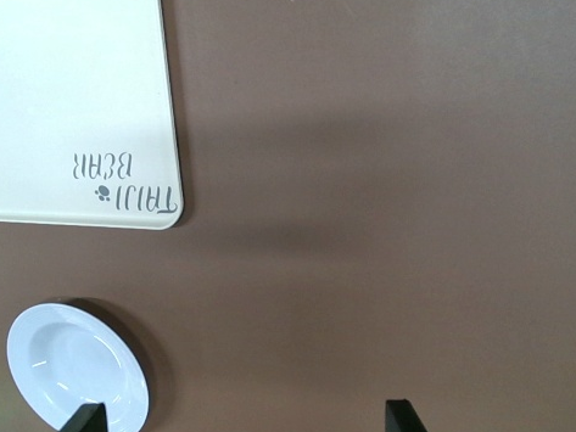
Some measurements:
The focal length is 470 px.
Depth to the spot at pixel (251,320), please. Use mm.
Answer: About 540 millimeters.
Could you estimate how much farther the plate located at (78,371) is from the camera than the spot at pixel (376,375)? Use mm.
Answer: About 115 millimeters.
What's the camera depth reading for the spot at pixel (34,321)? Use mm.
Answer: About 597 millimeters.
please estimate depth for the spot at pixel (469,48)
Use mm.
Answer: About 401 millimeters.
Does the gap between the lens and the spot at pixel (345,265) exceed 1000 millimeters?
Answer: No.
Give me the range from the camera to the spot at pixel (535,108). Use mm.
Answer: About 400 millimeters.
